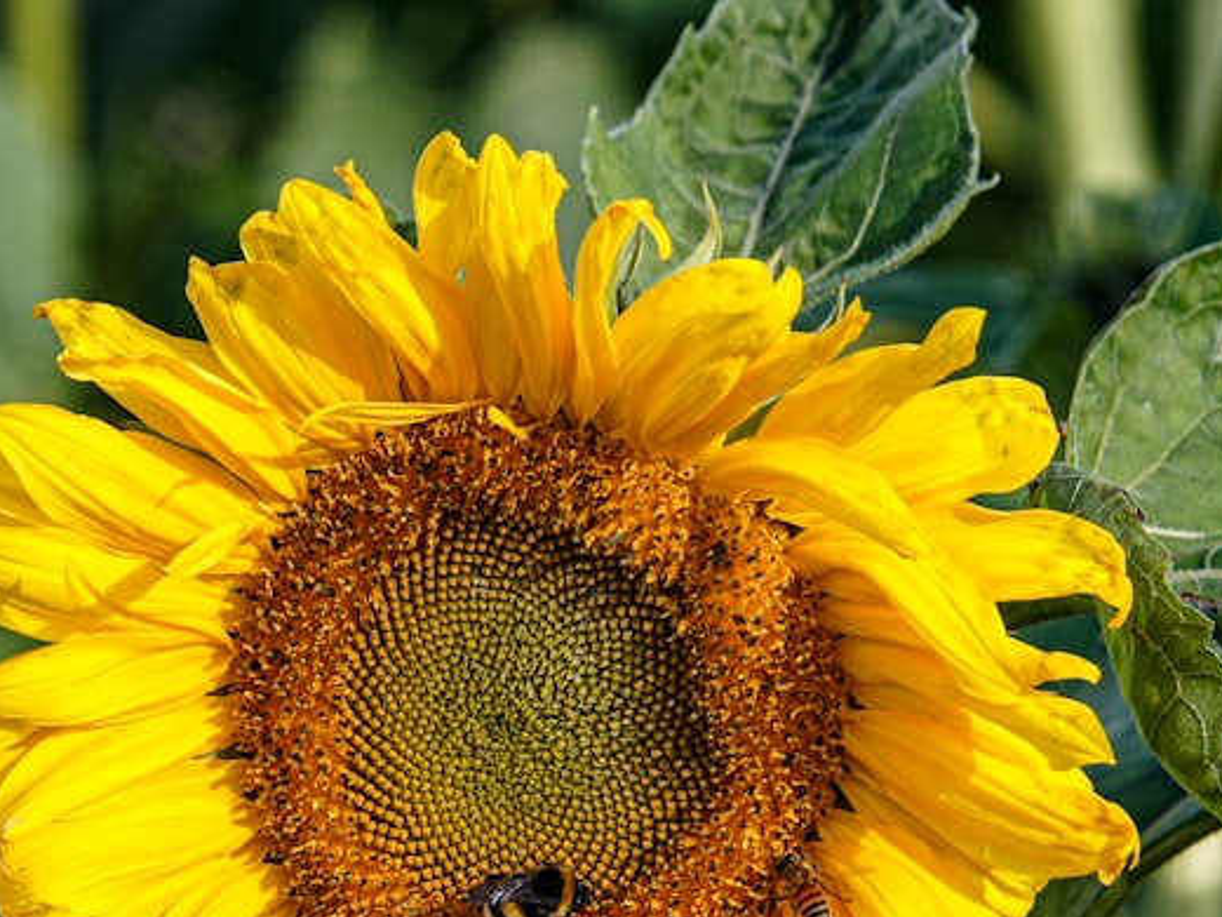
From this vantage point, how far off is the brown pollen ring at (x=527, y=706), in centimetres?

Approx. 58.6 cm.

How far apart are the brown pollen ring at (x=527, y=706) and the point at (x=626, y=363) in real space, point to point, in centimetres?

Approx. 6.5 cm.

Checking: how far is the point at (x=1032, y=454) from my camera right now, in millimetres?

Approx. 523 mm.

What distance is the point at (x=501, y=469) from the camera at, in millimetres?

Approx. 574 mm.

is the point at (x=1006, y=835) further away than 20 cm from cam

Yes.

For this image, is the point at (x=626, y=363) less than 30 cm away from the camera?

No.

